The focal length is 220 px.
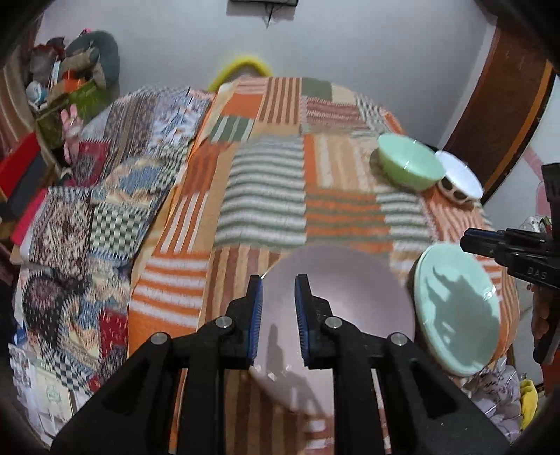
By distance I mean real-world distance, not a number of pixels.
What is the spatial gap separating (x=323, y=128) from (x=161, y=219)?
0.435m

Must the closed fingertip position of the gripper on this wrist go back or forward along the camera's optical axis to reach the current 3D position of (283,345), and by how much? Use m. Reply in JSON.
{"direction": "forward", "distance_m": 0.022}

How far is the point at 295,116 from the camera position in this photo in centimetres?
57.9

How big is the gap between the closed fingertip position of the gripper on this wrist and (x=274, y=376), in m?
0.078

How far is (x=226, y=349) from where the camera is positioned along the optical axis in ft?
0.216

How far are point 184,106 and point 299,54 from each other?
995 millimetres

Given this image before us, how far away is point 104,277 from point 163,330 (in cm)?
26.8

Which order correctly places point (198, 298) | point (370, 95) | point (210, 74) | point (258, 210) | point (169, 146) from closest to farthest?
point (198, 298) → point (258, 210) → point (169, 146) → point (210, 74) → point (370, 95)

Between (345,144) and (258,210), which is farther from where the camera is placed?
(345,144)

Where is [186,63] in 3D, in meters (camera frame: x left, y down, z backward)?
(0.616, -1.060, -1.001)

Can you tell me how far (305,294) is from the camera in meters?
0.097

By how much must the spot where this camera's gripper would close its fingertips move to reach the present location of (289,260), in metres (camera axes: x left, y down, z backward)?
(-0.008, -0.006, -0.054)

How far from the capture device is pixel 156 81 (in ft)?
3.380

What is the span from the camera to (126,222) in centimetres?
38.1

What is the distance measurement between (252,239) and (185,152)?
0.330 metres

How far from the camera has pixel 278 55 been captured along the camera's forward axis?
1.084 meters

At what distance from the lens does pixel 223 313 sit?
204mm

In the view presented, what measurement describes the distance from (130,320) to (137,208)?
0.966ft

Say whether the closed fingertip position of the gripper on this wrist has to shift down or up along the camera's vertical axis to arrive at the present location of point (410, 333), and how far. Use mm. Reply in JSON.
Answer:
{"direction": "down", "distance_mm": 63}

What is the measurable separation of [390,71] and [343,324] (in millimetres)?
1889

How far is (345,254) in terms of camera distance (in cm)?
19.6

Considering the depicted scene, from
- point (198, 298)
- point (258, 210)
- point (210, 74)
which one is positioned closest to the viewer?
point (198, 298)

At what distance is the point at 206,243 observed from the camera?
0.902ft

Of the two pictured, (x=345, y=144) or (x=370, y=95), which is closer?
(x=345, y=144)

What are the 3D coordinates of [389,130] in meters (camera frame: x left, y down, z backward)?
(-0.339, -0.300, -0.563)

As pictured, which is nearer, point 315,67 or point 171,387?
point 171,387

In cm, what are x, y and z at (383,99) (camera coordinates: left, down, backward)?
(-86.0, -106.2, -142.6)
